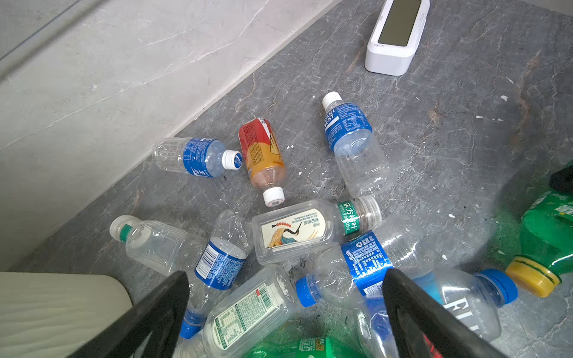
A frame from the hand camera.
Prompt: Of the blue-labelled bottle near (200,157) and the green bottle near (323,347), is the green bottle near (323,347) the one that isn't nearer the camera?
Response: No.

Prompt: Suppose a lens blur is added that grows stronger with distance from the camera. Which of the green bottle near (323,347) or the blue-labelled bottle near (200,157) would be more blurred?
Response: The blue-labelled bottle.

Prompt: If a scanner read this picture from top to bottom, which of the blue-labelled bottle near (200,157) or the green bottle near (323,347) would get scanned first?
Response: The blue-labelled bottle.

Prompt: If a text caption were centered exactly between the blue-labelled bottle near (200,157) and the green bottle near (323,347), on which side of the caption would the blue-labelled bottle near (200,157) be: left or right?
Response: Left.

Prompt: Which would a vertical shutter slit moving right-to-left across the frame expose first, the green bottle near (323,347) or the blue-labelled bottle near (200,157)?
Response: The green bottle.

